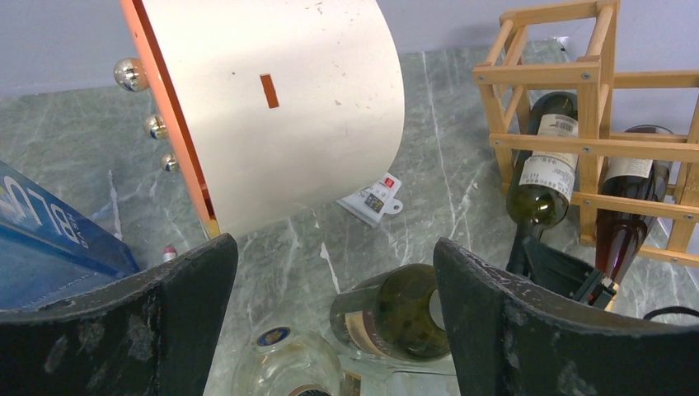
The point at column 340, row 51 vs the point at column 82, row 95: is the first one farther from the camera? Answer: no
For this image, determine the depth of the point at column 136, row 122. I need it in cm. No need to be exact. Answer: 45
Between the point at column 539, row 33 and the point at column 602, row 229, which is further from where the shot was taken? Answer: point at column 539, row 33
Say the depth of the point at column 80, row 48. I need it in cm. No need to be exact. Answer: 40
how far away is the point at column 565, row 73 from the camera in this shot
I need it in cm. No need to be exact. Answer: 36
